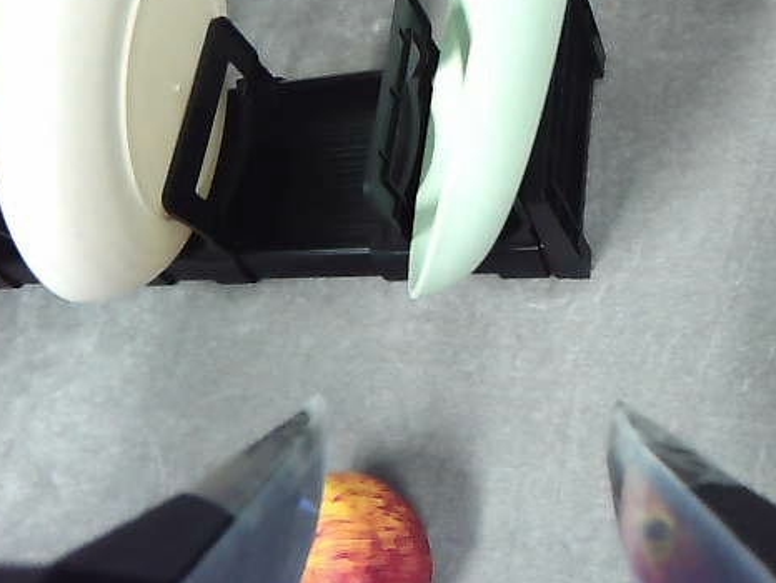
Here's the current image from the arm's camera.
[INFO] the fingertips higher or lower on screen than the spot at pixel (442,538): Higher
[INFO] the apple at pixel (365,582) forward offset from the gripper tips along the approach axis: 3.5 in
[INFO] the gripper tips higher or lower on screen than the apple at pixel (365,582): Higher
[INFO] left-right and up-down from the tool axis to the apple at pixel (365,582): Left 1.4 in and down 4.7 in
